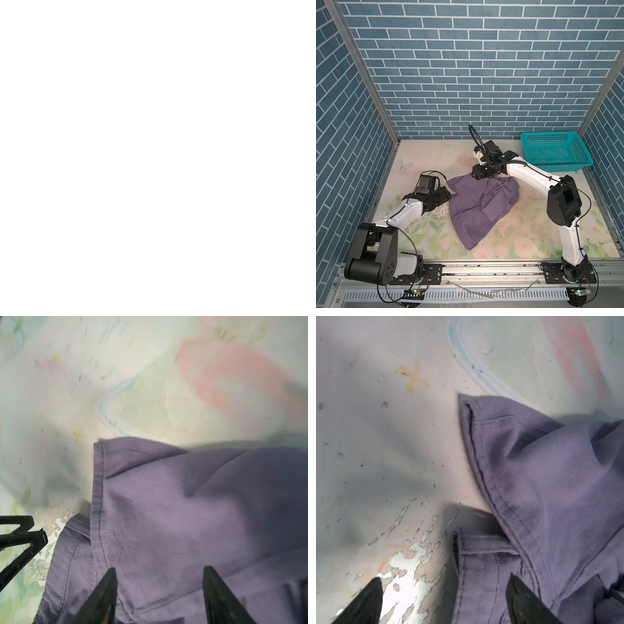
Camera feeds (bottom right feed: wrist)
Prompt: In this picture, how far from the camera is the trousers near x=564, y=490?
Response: It's 185 mm away.

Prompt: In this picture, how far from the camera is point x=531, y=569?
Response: It's 142 mm away.

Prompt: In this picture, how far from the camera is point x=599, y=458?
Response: It's 209 mm away.

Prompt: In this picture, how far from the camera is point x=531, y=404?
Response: It's 198 mm away.

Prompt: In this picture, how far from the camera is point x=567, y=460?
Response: It's 183 mm away.

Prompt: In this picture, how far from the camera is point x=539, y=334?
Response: It's 204 mm away.

